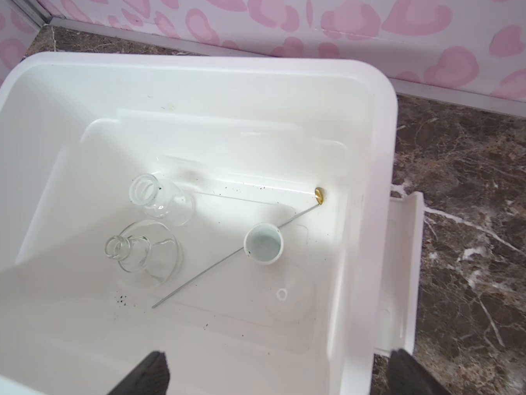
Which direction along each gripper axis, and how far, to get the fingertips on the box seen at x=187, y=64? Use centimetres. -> left 6.5 centimeters, up 9.5 centimeters and forward 17.1 centimeters
